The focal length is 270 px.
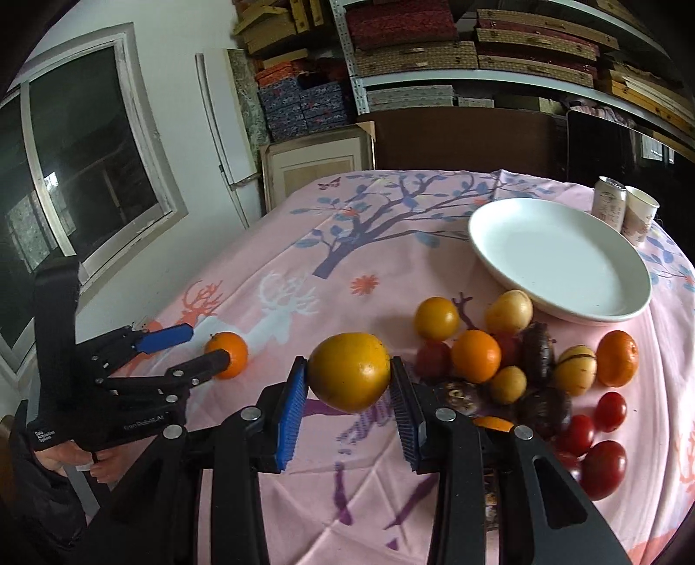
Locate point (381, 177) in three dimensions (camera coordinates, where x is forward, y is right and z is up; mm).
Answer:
(557, 70, 267)

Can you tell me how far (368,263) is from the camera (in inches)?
12.81

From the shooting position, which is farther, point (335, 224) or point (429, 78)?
point (429, 78)

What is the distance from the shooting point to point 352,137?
1065 millimetres

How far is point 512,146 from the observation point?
81.9cm

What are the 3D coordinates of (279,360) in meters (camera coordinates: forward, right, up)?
(0.238, -0.065, -0.059)

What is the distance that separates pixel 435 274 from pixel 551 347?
0.15 m

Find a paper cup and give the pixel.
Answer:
(637, 215)

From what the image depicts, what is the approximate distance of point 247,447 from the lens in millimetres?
62

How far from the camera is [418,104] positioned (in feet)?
3.06

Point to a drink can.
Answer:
(610, 201)

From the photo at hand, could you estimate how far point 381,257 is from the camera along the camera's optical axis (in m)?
0.33

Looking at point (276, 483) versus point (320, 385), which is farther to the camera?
point (276, 483)

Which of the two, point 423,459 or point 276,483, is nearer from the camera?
point 423,459

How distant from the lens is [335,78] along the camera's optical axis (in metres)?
1.04

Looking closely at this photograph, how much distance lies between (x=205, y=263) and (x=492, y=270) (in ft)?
4.31

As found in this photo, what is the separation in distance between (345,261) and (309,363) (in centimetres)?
23.7

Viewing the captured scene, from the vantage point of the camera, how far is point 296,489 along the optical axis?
0.14 meters

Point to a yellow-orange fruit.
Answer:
[349, 371]

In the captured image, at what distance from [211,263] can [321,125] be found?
116.6 centimetres

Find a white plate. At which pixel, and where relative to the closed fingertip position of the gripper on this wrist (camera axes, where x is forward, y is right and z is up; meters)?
(559, 261), offset (0.123, 0.256, 0.080)
